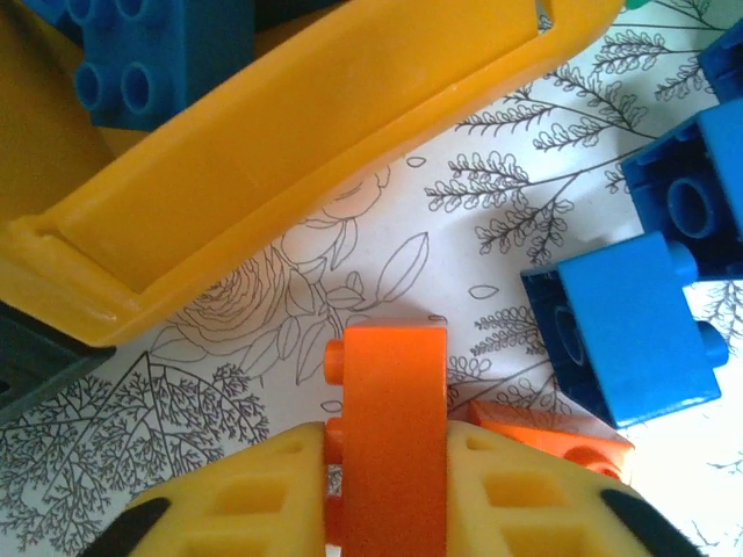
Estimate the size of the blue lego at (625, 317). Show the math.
Real size ~ 3.1 cm
Edges: (603, 248), (657, 415)
Size in pixels = sqrt((657 - 603)**2 + (415 - 248)**2) = 176 px
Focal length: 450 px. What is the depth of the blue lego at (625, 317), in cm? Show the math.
Distance = focal length * real size / size in pixels = 450 * 3.1 / 176 = 7.9 cm
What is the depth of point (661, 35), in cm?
11.0
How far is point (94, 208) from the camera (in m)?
0.07
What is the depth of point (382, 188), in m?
0.12
